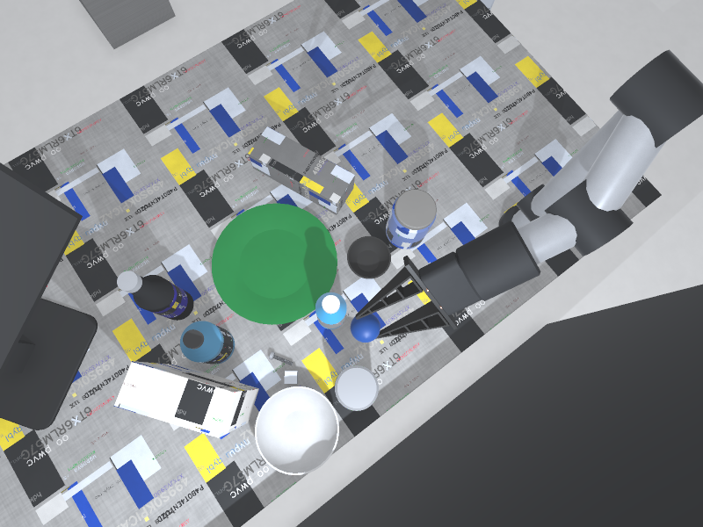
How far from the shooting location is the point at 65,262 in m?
0.91

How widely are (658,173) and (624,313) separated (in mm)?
1099

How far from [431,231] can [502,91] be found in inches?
14.92

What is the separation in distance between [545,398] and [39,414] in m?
1.06

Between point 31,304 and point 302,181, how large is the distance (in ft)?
1.73

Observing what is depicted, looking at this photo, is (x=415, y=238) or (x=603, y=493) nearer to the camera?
(x=603, y=493)

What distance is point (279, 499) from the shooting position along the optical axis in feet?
5.42

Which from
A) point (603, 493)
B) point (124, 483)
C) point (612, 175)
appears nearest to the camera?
point (612, 175)

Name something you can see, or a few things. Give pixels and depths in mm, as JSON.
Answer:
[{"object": "can", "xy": [356, 387], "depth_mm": 771}, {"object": "bowl", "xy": [296, 430], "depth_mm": 851}, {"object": "box", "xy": [186, 397], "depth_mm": 645}, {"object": "jar", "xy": [410, 219], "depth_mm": 823}]

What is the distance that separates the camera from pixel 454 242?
0.96m

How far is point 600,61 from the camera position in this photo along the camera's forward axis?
85.01 inches

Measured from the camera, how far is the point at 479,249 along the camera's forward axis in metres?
0.52

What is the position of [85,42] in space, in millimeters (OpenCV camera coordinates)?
(-1198, -996, 2075)

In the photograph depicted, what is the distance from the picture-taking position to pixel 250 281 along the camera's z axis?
0.92 m

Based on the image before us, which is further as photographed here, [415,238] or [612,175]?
[415,238]

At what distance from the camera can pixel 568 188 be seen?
661 millimetres

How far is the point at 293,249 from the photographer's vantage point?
935 mm

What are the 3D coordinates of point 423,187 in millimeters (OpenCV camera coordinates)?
(155, -162, 983)
